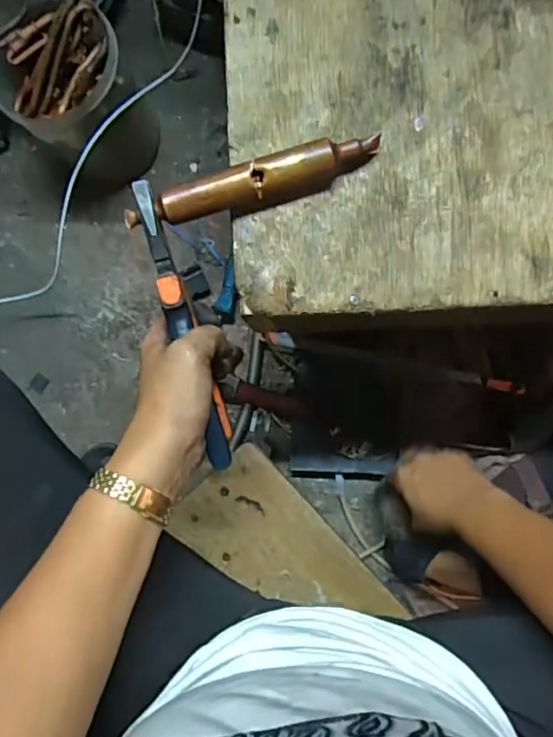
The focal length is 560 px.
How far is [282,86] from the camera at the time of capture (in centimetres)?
37.6

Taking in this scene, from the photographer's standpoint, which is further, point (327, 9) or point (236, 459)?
point (236, 459)

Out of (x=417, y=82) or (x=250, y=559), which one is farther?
(x=250, y=559)

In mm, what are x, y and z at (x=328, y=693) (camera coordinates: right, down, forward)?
(27, 172, 296)

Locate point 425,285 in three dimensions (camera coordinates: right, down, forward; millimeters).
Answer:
(97, -54, 366)

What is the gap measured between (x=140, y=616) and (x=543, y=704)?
0.928 feet

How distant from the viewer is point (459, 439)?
62.6 centimetres

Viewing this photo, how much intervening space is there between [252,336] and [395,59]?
37.5cm

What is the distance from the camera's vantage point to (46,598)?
28.6 cm

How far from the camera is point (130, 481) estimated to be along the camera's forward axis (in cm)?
31.6

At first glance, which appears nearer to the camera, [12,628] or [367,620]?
[12,628]

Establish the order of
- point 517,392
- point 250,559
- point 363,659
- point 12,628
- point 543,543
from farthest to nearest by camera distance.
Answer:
point 517,392 > point 250,559 > point 543,543 > point 363,659 > point 12,628

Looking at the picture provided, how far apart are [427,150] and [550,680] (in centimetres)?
37.5

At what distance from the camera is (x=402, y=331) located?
0.640 meters

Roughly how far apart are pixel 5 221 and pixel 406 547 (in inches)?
24.83

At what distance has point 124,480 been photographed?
1.038 feet

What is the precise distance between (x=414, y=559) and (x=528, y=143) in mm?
408

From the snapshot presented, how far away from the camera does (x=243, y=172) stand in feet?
1.156

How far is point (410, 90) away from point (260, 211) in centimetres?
12.8

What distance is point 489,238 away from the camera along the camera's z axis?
36.4cm

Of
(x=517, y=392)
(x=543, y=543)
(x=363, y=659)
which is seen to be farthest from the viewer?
(x=517, y=392)

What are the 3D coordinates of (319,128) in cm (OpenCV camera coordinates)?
(2.9, -16.1, 37.4)

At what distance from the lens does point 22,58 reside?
1.853ft
